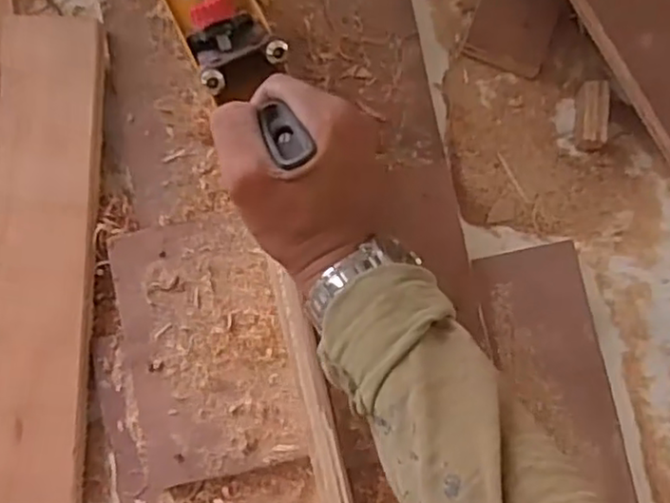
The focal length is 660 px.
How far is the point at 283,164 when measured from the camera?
0.332m

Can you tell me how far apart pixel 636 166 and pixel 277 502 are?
382 millimetres

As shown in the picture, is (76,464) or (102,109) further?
(102,109)

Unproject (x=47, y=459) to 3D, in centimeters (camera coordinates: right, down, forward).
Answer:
(-21.0, 15.4, 47.8)

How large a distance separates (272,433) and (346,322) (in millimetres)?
172

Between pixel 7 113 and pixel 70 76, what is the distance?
0.057m

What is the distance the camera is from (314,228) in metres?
0.339

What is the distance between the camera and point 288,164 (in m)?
0.331

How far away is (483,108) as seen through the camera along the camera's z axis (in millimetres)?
542

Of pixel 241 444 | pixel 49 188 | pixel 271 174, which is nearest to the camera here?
pixel 271 174

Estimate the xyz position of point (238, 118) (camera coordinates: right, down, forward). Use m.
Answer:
(-0.047, -0.064, 0.342)

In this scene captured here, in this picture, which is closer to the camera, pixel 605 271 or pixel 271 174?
pixel 271 174

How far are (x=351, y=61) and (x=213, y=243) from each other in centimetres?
17.8

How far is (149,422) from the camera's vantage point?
1.553ft

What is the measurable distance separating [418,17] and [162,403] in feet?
1.199

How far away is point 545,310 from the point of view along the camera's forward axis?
0.491 metres

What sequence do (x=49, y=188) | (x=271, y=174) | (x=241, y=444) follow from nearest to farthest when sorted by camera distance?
(x=271, y=174), (x=241, y=444), (x=49, y=188)

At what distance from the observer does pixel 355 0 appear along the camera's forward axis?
1.785 ft

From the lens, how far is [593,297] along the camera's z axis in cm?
51.1

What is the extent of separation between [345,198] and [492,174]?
0.714 feet

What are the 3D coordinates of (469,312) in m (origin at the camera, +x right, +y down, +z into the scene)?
(0.099, 0.046, 0.476)

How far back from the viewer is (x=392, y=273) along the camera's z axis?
33.4 cm
